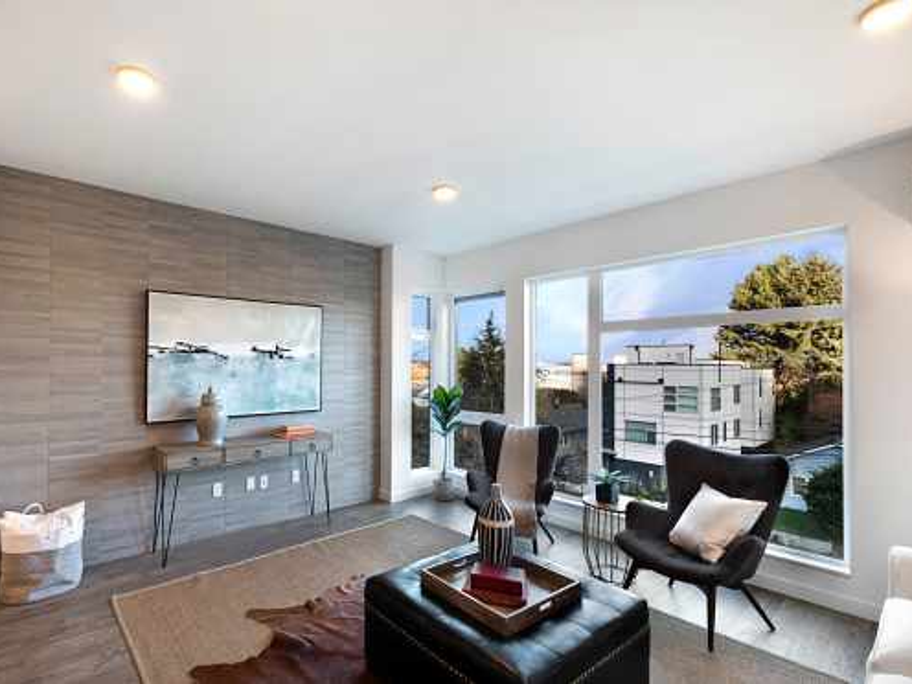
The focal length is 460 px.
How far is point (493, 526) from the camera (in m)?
2.137
